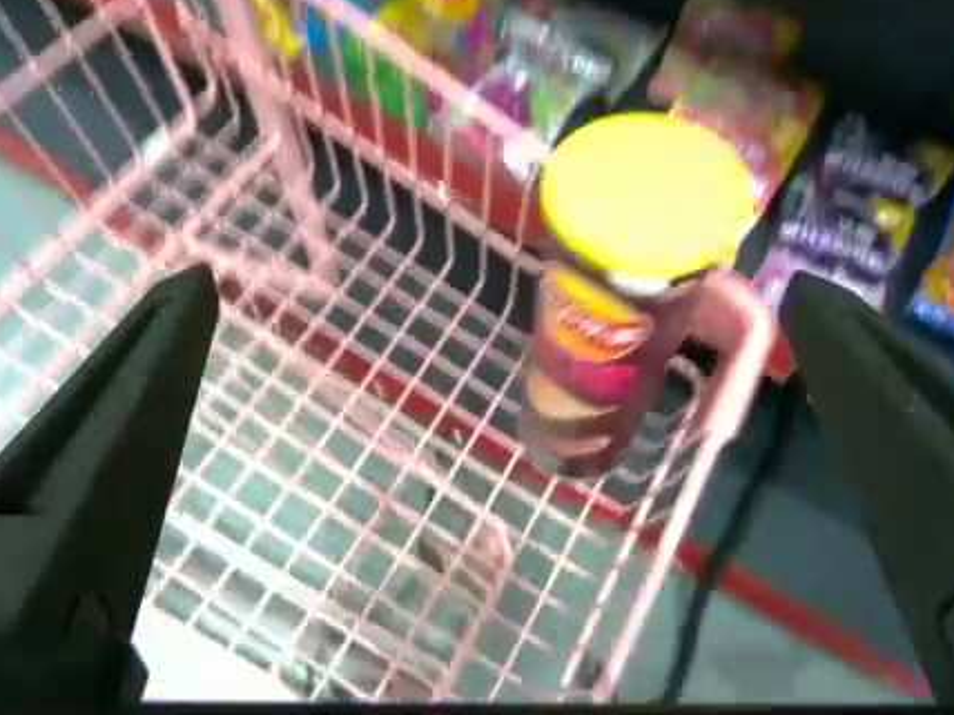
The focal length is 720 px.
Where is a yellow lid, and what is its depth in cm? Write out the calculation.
Position in the image: (645, 183)
Opposite edges: (542, 174), (752, 216)
Apparent size = sqrt((752 - 542)**2 + (216 - 174)**2) = 214 px
Actual size ~ 7.3 cm
Depth = focal length * actual size / apparent size = 720 * 7.3 / 214 = 24.6 cm
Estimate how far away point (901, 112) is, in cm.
69.4
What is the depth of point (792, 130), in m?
0.66
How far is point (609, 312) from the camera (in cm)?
26.1
